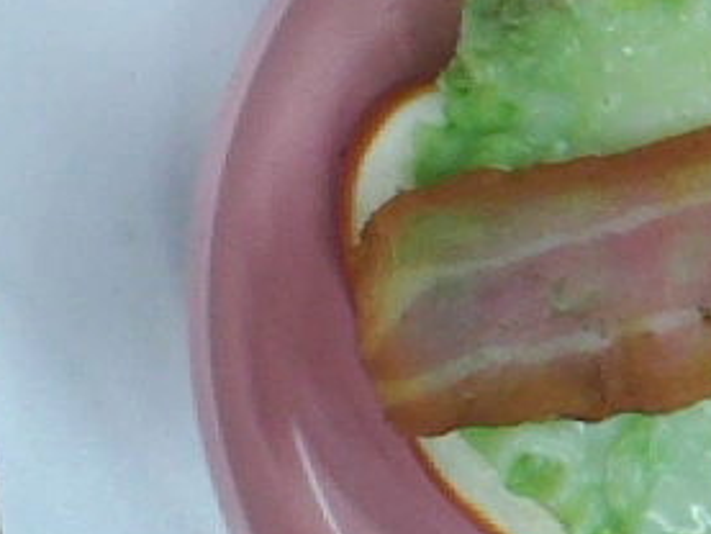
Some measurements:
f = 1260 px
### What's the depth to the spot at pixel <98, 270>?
24.7 cm

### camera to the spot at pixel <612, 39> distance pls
21.5 cm

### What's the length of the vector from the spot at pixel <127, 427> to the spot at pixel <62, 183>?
4.7 cm

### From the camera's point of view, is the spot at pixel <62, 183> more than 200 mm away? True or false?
True

